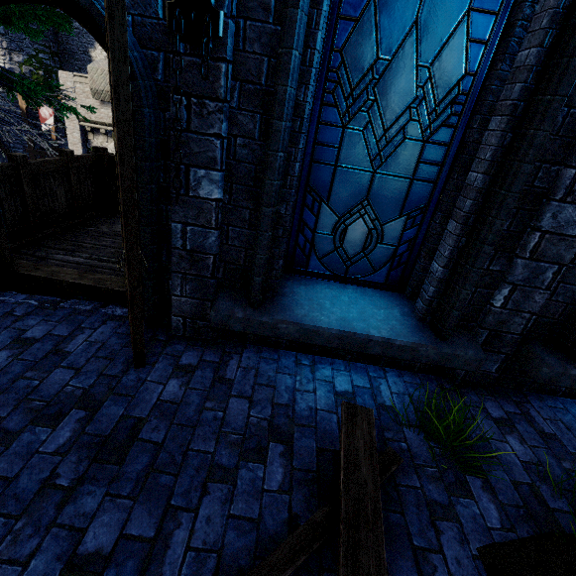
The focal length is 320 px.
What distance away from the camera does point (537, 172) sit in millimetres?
2518

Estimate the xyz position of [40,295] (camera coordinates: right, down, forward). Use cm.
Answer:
(-287, 9, 358)

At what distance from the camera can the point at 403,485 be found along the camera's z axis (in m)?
2.26

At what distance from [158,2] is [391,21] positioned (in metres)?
1.71

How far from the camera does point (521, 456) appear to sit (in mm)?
2680

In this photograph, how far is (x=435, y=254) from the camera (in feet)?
10.3

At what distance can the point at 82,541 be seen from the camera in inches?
64.7

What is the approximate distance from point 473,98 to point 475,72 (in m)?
0.18

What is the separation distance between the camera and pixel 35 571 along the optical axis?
1506 millimetres

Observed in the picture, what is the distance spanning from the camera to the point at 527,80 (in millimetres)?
2215

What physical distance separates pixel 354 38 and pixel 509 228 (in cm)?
198

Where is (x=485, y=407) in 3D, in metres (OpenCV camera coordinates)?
(1.91, 1.17, 3.13)

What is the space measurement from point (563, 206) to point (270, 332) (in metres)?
2.55

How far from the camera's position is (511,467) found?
2563 millimetres

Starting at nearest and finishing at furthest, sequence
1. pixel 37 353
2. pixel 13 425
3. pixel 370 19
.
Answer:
pixel 13 425 → pixel 370 19 → pixel 37 353

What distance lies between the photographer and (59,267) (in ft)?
13.1

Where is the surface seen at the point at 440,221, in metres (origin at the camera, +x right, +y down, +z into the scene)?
(1.41, -0.62, 3.01)

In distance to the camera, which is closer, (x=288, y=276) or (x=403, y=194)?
(x=403, y=194)

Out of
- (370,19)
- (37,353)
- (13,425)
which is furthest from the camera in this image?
(37,353)

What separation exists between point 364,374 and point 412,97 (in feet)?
8.33

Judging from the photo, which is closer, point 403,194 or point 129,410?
point 129,410

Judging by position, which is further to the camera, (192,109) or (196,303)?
(196,303)

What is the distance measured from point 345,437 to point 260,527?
777 mm
